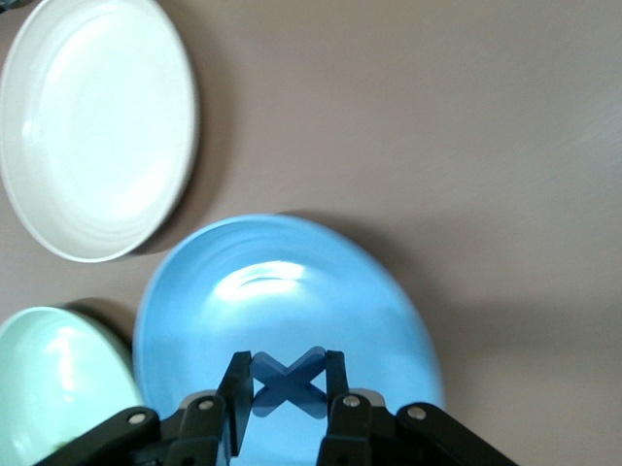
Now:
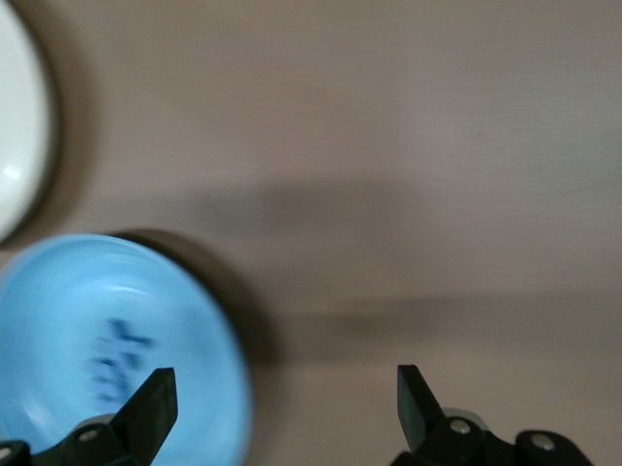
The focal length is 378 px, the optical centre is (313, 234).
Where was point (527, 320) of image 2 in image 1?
out of view
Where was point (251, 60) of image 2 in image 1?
[356, 27]
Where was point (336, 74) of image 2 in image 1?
[452, 26]
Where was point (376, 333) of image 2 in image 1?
[516, 311]
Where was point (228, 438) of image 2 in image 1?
hidden
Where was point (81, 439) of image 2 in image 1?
on the gripper
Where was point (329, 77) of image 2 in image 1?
[444, 30]
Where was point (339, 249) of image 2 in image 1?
[465, 216]
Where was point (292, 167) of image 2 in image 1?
[406, 132]
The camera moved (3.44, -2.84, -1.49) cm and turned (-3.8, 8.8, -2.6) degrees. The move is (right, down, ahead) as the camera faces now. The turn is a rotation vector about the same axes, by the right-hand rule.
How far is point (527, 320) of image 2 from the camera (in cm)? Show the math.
Same point in image 1: out of view, so can't triangulate
Depth ~ 20.3 cm
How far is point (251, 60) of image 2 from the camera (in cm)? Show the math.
Same point in image 1: (356, 27)
Lens distortion: small
With the camera's turn undone = (356, 27) rotated by (3.8, -8.8, 2.6) degrees = (309, -4)
Parallax in y = -4 - 60 = -64 px
Pixels from centre = -4 - 234 = -238 px
Depth = (focal length * move down - pixels from centre * move ahead) / parallax = (378 * (-2.84) - (-238) * (-1.49)) / (-64) = (-1073.52 - 354.62) / (-64) = -1428.14 / (-64) = 22.3 cm
